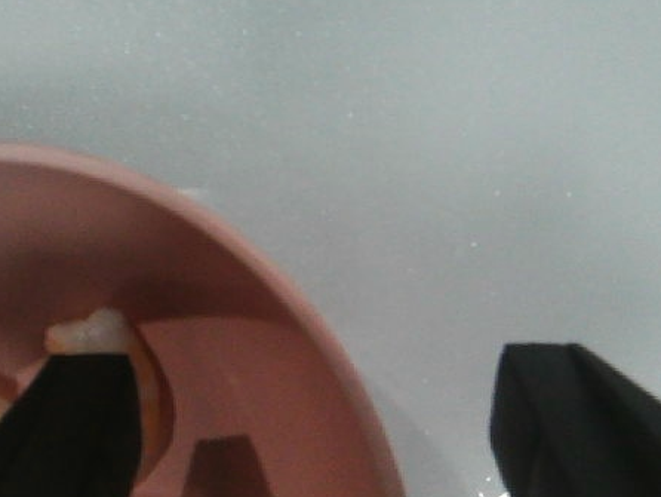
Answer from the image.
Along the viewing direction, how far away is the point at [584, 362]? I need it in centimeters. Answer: 9.8cm
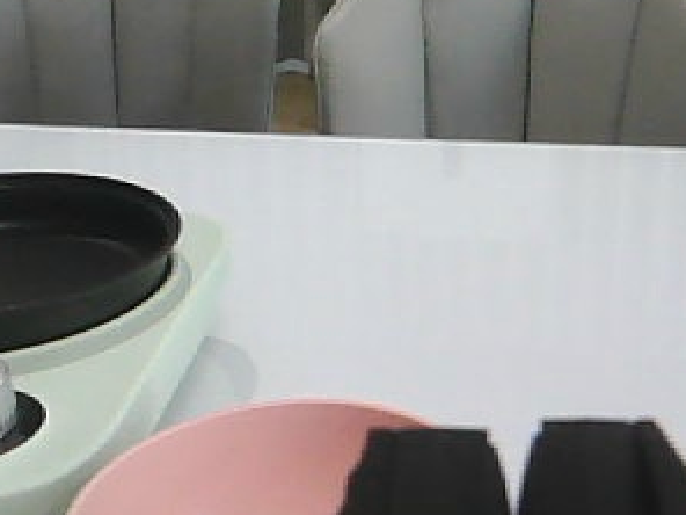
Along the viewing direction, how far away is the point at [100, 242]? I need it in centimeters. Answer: 56.9cm
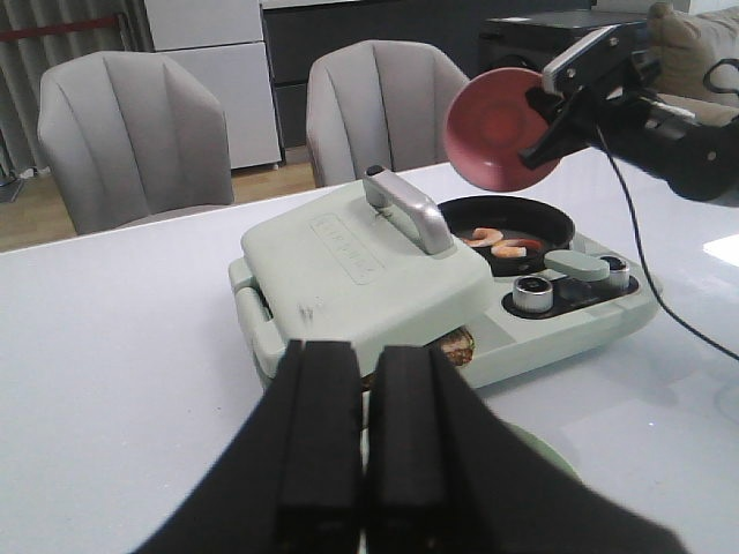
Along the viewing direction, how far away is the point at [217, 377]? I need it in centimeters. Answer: 53.7cm
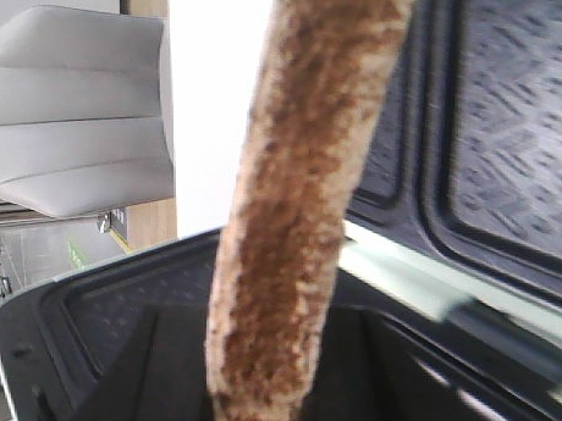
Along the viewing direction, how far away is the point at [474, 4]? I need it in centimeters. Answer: 24.0cm
